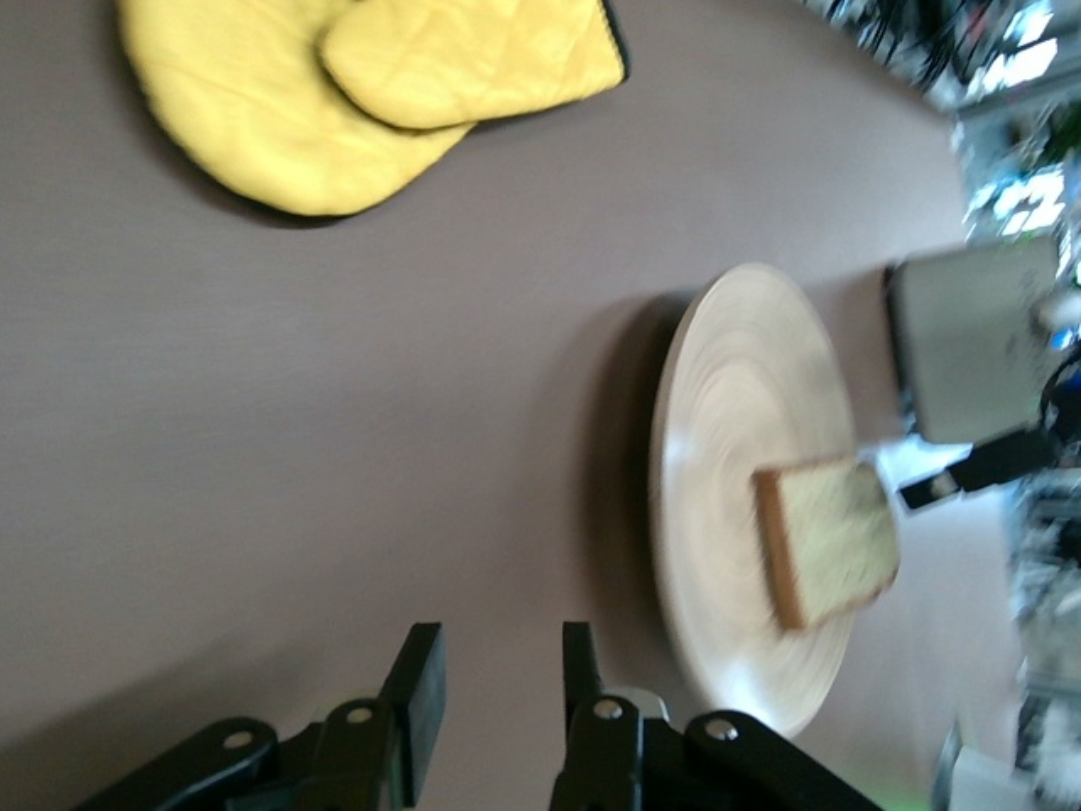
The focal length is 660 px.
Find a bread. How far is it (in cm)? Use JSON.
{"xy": [823, 511], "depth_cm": 45.7}
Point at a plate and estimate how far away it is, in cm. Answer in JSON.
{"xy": [752, 396], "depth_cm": 44.0}
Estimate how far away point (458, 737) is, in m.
0.275
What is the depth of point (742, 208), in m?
0.521
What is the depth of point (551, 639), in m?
0.321
